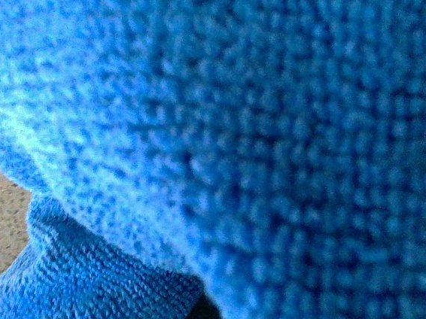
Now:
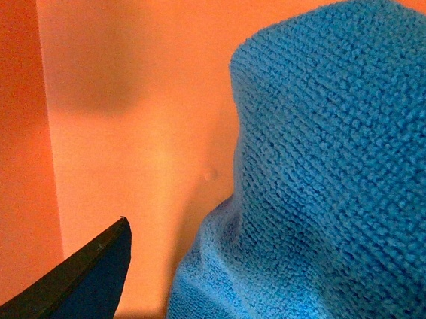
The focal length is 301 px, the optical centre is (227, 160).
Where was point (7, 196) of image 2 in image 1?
out of view
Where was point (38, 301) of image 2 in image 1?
on the gripper
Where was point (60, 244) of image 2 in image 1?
out of view
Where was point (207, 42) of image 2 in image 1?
out of view
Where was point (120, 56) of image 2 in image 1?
out of view
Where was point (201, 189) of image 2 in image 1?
out of view
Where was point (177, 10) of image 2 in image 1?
out of view
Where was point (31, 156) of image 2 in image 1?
out of view
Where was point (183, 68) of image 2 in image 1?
out of view
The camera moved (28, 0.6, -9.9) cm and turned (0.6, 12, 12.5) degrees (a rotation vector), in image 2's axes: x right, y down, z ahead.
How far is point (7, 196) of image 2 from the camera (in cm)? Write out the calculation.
In image 1: out of view, so can't triangulate
Depth ≈ 17.4 cm
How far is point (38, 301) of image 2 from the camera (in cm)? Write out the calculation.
In image 1: it moves with the camera, so can't triangulate
Depth ≈ 6.3 cm
